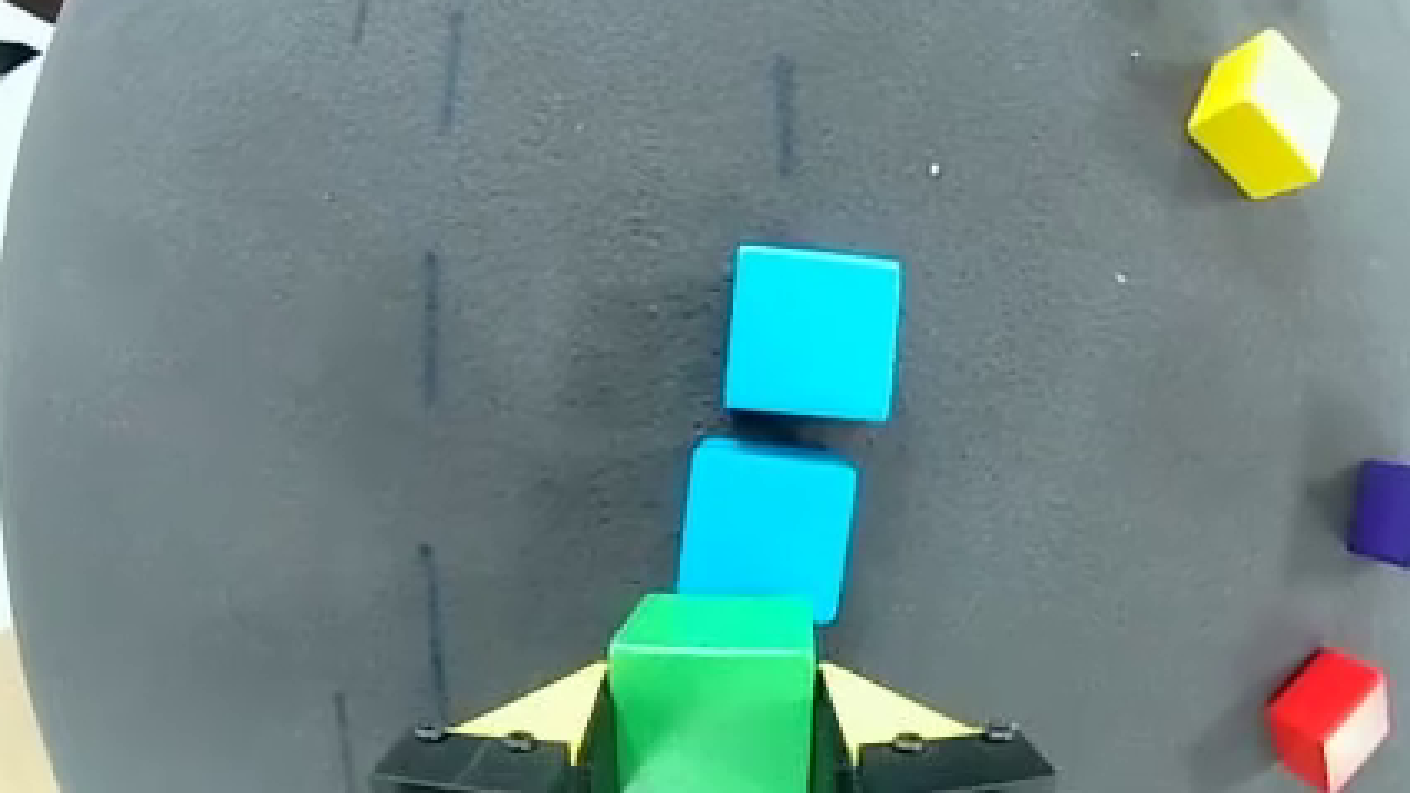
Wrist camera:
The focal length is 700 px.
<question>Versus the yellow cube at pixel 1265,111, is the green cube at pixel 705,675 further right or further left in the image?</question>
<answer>left</answer>
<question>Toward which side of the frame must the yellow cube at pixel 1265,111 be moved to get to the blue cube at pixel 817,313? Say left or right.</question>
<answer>left</answer>
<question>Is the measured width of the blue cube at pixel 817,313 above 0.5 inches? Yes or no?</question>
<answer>yes</answer>
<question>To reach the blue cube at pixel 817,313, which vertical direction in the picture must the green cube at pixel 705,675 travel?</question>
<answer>up</answer>
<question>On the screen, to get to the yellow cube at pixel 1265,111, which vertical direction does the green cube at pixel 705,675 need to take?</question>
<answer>up</answer>
